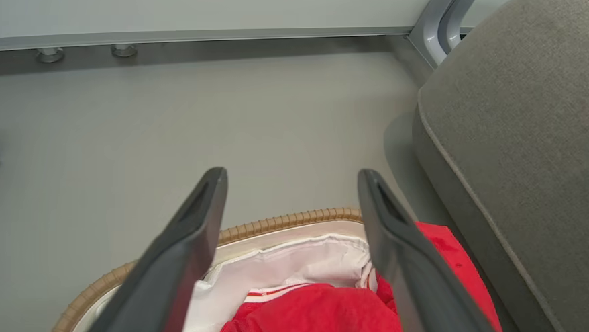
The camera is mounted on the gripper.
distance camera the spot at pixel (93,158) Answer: 0.411 m
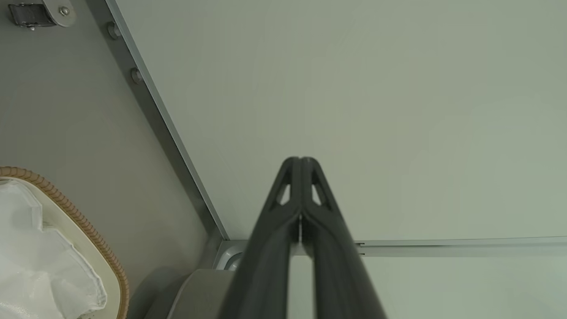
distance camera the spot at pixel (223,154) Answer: 0.727 m
